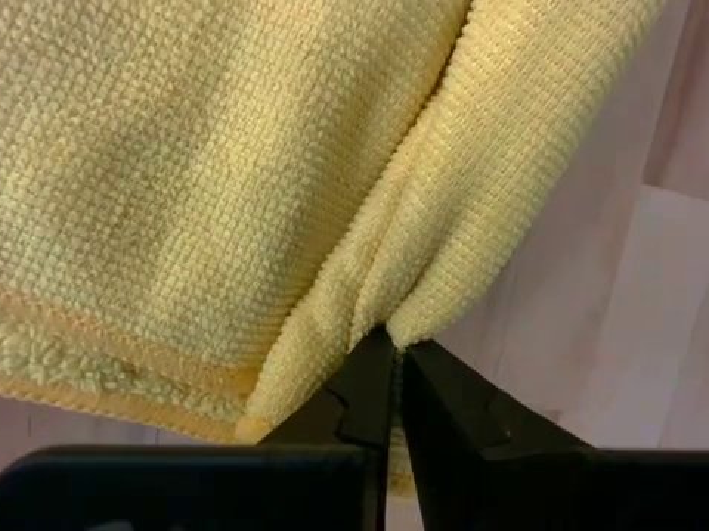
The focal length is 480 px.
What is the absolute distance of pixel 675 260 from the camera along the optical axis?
0.132 meters

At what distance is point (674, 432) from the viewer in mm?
151

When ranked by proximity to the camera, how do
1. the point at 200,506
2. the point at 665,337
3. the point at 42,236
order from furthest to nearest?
the point at 665,337 > the point at 42,236 > the point at 200,506

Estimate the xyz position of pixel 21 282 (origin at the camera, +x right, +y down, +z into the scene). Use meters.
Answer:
(-0.061, 0.003, 0.088)

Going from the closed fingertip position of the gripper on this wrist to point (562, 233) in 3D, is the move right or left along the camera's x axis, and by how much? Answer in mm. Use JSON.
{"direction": "right", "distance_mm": 40}

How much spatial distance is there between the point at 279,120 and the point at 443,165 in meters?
0.033

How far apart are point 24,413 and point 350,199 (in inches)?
3.03

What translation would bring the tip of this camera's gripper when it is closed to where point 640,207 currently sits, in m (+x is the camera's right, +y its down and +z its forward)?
(0.064, -0.035, 0.015)

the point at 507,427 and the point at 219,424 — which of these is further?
the point at 219,424

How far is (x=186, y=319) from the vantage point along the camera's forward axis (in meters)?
0.096

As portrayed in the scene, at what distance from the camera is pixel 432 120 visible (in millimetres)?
99

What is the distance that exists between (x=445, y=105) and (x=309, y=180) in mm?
32

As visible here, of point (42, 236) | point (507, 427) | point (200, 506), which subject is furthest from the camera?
point (42, 236)

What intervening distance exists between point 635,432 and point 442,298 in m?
0.093

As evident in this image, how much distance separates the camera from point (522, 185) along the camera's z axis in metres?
0.096

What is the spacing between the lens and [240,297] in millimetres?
97

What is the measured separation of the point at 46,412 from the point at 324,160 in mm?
74

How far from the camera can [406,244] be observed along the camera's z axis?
9.6 cm

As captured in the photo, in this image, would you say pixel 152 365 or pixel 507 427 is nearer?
pixel 507 427

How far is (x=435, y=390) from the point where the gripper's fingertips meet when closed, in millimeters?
34

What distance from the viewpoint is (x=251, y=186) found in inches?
3.69

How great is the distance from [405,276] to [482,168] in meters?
0.027

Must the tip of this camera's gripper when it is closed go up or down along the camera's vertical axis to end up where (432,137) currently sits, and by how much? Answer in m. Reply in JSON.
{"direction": "up", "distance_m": 0.046}

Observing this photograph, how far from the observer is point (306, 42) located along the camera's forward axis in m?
0.090

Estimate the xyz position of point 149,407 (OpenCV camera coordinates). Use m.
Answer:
(-0.040, 0.028, 0.094)

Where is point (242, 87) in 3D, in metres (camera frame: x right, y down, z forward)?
(-0.021, -0.034, 0.092)
